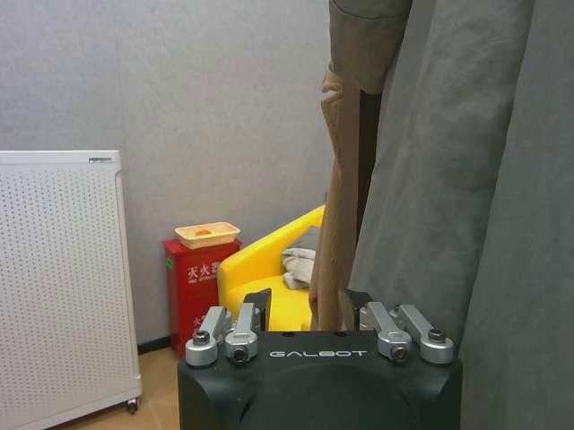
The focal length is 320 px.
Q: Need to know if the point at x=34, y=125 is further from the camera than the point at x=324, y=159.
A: No.
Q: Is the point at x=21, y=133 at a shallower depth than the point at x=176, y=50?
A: Yes.
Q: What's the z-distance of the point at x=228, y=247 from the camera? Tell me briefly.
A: I'd say 1.45 metres.
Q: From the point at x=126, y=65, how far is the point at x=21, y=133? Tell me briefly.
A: Estimated: 0.46 metres.
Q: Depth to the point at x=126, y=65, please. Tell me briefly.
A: Looks like 1.26 metres.
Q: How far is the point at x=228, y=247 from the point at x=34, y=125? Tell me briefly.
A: I'd say 0.88 metres.
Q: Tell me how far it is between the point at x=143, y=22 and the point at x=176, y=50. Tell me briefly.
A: Estimated: 0.15 metres.
